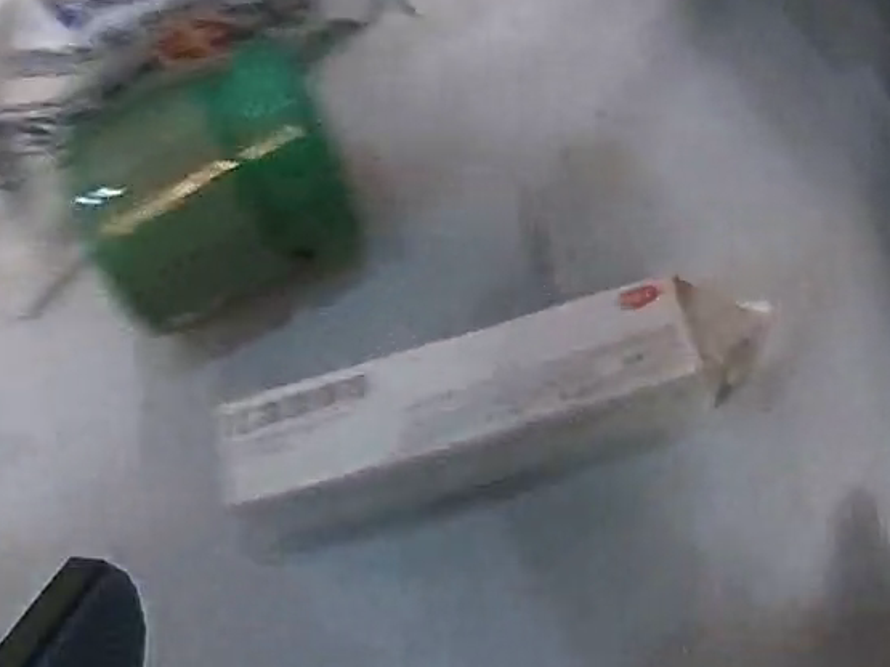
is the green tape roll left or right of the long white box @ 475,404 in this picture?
left
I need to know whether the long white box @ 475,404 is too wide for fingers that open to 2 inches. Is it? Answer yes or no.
no
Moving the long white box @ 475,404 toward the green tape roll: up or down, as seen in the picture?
up
